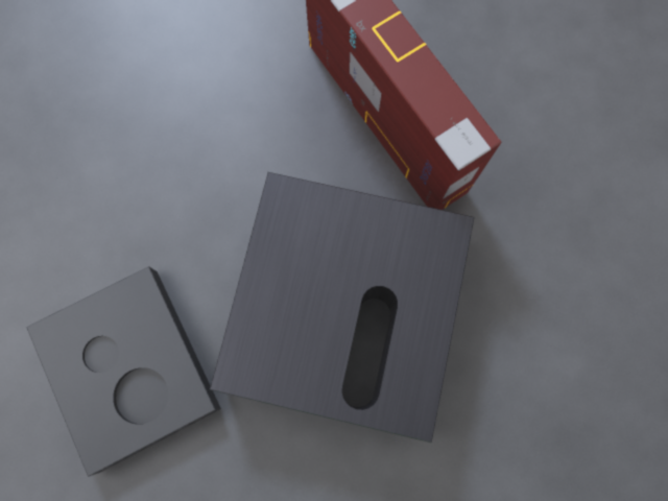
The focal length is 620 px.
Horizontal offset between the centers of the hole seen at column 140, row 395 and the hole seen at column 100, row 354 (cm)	4
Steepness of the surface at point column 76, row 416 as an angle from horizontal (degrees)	0
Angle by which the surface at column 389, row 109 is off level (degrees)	90
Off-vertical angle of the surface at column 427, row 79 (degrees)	90
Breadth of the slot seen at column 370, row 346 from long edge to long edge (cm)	2
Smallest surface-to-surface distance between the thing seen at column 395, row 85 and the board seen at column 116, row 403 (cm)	18
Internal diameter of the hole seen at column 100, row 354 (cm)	2
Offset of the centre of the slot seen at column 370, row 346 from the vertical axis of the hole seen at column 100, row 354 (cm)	17
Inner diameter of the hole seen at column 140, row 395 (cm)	3
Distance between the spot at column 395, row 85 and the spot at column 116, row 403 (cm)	26
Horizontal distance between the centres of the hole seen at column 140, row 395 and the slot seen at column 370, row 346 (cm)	14
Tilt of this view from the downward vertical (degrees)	12
